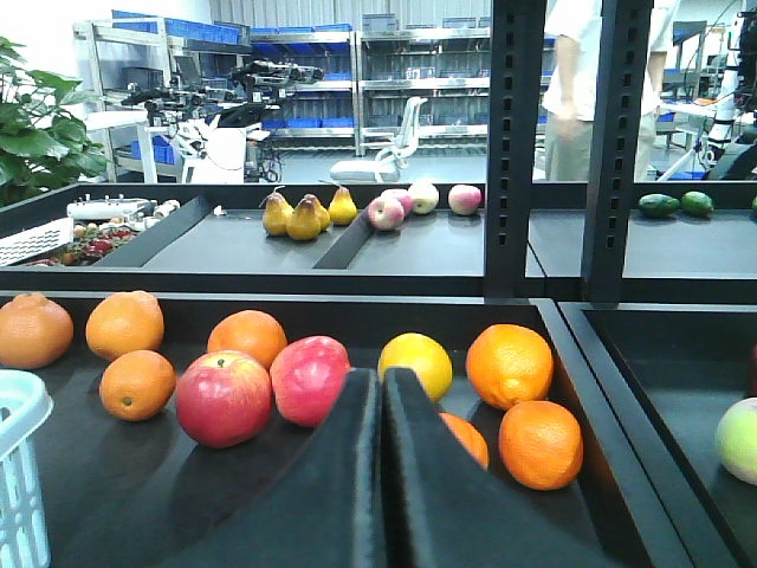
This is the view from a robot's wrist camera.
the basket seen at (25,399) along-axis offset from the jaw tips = 24.3 centimetres
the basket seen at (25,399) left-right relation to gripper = left
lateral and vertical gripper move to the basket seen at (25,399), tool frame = 23.9 centimetres to the left and 15.8 centimetres down
